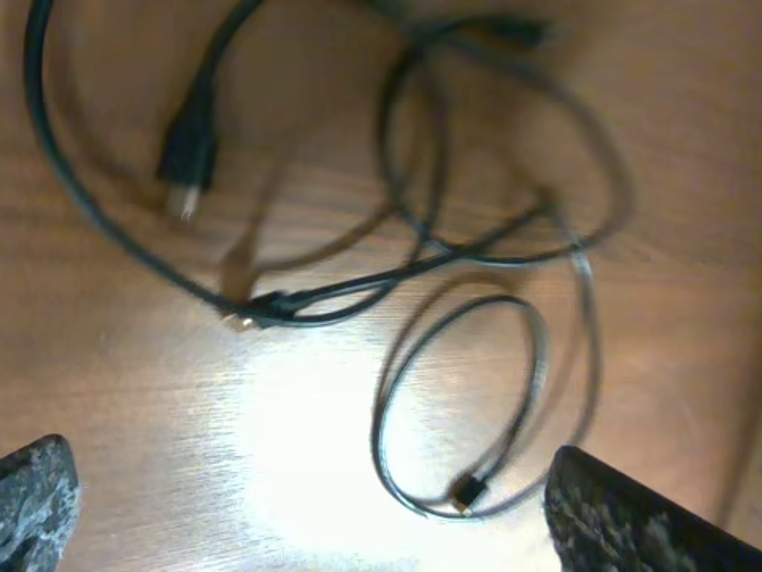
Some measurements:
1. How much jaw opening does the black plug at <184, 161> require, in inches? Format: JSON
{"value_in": 0.9}
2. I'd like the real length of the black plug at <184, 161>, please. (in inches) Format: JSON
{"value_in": 2.3}
